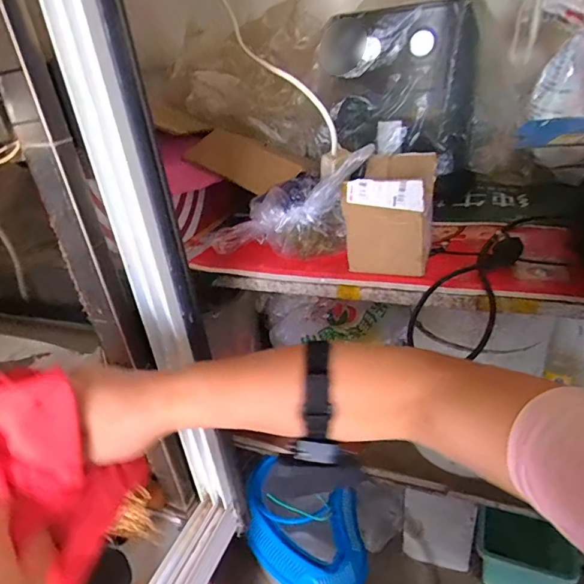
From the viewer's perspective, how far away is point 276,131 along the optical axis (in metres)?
0.870

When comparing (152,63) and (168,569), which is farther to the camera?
(152,63)

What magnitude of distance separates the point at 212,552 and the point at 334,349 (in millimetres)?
372

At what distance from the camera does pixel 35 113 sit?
0.371 m

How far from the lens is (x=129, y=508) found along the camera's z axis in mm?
524

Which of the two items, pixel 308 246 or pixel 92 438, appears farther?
pixel 308 246

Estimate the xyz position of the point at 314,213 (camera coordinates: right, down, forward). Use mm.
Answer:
(30, -103, 586)

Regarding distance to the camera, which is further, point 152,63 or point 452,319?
point 152,63

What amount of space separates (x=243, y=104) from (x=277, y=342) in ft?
1.402

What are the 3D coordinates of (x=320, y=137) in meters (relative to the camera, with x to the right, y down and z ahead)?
(0.045, -0.243, 0.698)

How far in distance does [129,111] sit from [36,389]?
0.229 meters

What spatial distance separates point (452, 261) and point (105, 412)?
1.426 feet

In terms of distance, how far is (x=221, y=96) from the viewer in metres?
0.765

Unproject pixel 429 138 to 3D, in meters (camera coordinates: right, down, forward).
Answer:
(0.205, -0.229, 0.663)

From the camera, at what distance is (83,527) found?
12.67 inches

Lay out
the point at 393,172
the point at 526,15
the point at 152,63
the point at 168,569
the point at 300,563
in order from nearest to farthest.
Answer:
the point at 168,569 < the point at 393,172 < the point at 526,15 < the point at 300,563 < the point at 152,63

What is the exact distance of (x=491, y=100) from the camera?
2.265ft

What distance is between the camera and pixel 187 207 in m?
0.722

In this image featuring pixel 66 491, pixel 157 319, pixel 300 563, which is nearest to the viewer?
pixel 66 491

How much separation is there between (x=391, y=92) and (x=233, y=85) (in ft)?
0.888

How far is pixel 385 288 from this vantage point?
542mm

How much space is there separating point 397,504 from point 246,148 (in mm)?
750

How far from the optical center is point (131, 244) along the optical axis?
421 mm
